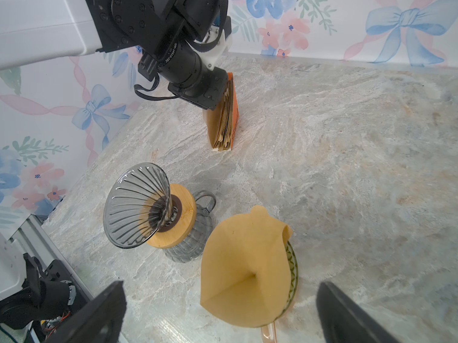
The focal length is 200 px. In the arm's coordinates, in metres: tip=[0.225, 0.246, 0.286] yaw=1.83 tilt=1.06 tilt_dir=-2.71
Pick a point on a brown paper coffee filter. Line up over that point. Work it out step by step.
Brown paper coffee filter: pixel (246, 278)
Where the gripper would land: (256, 303)
Error right in the picture ≈ -0.019 m
Error up in the picture ≈ 0.028 m
Picture right, in the arm's axes = (cos(yaw), sin(yaw)) = (cos(1.83), sin(1.83)) = (-0.256, 0.967)
Picture up, in the arm's axes = (-sin(yaw), cos(yaw)) = (-0.967, -0.256)
Move = error right * picture right + error up * picture up = -0.019 * (-0.256, 0.967) + 0.028 * (-0.967, -0.256) = (-0.022, -0.026) m
New position = tip + move = (0.225, 0.246) + (-0.022, -0.026) = (0.203, 0.220) m
Distance to move = sqrt((-0.022)^2 + (-0.026)^2) = 0.034 m
Lined up before the move (within 0.02 m)? 0.034 >= 0.02, so no
